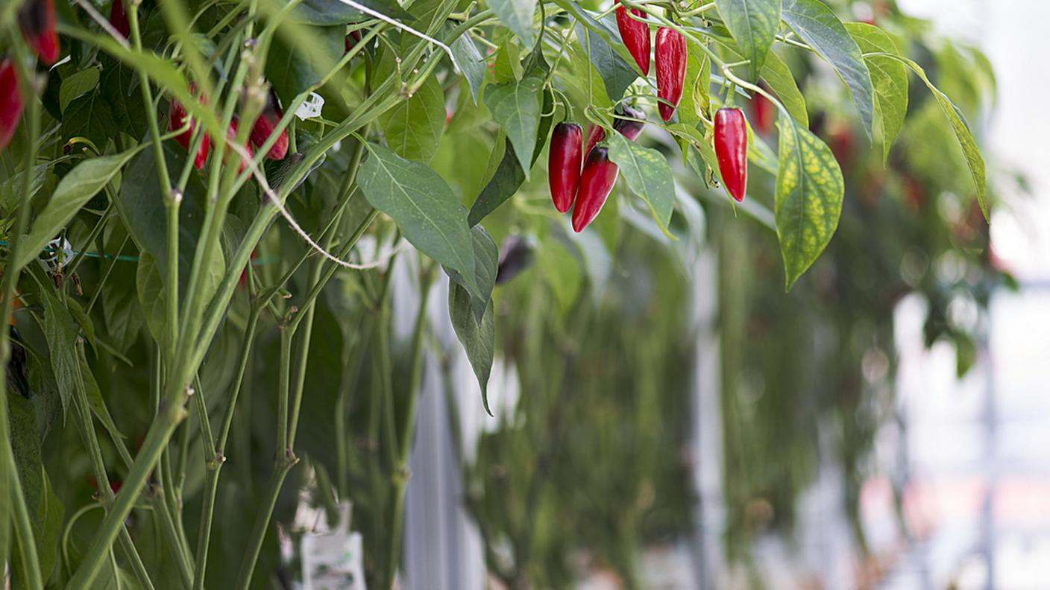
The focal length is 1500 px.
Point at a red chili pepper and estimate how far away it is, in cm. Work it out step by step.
Pixel: (670, 69)
Opposite edges: (669, 120), (671, 28)
Size in pixels = √((671 − 669)² + (120 − 28)²) = 92 px
Actual size ≈ 6.2 cm
Depth = focal length × actual size ÷ size in pixels = 1500 × 6.2 ÷ 92 = 101.1 cm
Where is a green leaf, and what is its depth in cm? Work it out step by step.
Pixel: (805, 197)
Opposite edges: (789, 287), (805, 128)
Size in pixels = √((805 − 789)² + (287 − 128)²) = 160 px
Actual size ≈ 10.4 cm
Depth = focal length × actual size ÷ size in pixels = 1500 × 10.4 ÷ 160 = 97.5 cm
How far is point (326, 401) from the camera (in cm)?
134.5
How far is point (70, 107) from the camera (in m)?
1.04
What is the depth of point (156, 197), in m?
0.93
